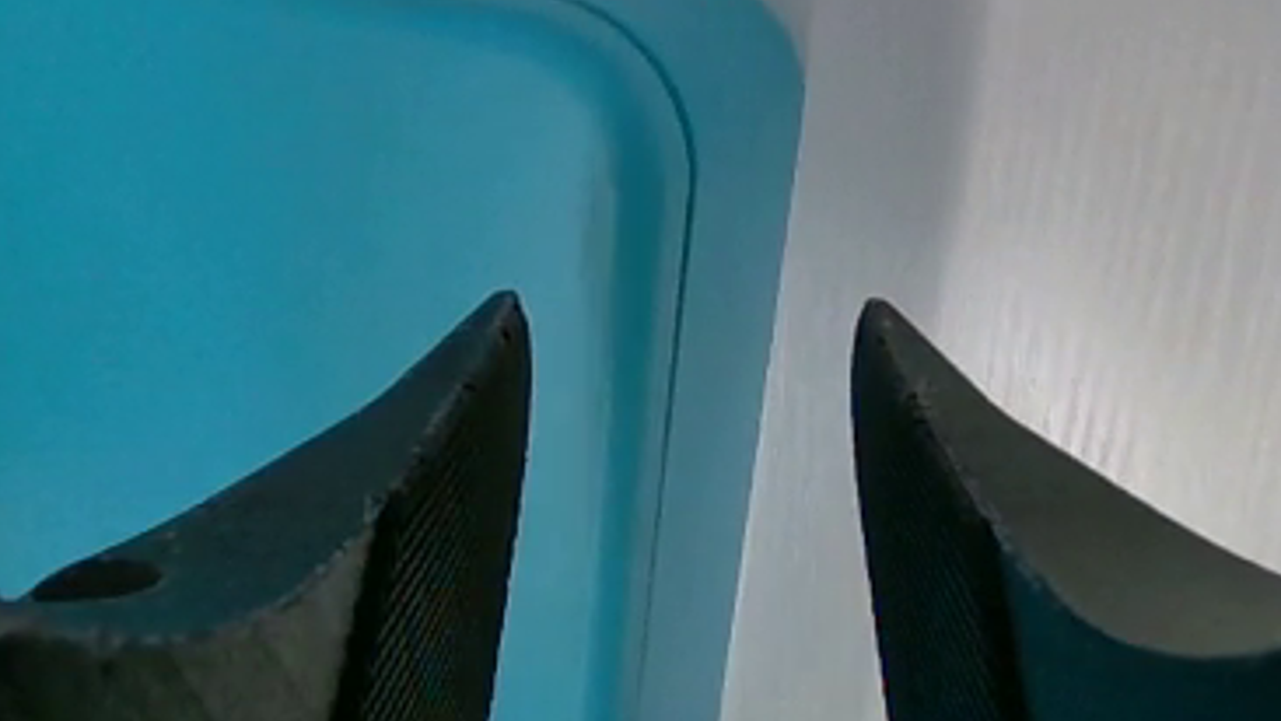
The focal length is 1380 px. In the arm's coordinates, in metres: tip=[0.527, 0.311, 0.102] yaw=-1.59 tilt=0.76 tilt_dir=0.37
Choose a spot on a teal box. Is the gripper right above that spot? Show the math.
Teal box: pixel (57, 183)
Where the gripper would land: (857, 195)
Offset right in the picture: about -0.099 m
Offset up in the picture: about 0.007 m
Picture right, in the arm's axes = (cos(yaw), sin(yaw)) = (cos(-1.59), sin(-1.59)) = (-0.019, -1.000)
Picture up, in the arm's axes = (-sin(yaw), cos(yaw)) = (1.000, -0.019)
Move = offset right * picture right + offset up * picture up = -0.099 * (-0.019, -1.000) + 0.007 * (1.000, -0.019) = (0.009, 0.099) m
Goal = tip + move = (0.527, 0.311) + (0.009, 0.099) = (0.536, 0.410) m
Length of the move = sqrt(0.009^2 + 0.099^2) = 0.099 m
Lined up (within 0.02 m)? 0.099 >= 0.02, so no
